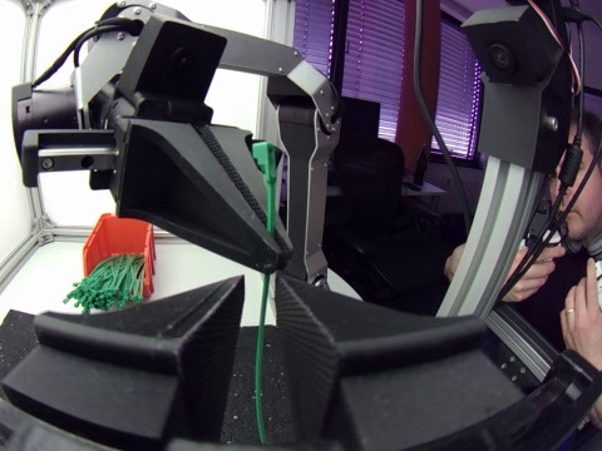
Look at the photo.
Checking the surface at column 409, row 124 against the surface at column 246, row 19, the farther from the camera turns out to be the surface at column 409, row 124.
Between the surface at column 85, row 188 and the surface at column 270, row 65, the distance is 2.3ft.
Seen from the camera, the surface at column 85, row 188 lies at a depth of 2.1ft.
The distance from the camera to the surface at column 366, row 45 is 7.7ft.
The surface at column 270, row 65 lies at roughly 0.9ft from the camera.
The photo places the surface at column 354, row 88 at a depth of 8.2ft.
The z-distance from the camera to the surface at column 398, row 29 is 7.7ft.
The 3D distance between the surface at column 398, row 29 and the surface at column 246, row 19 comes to 8.4ft.
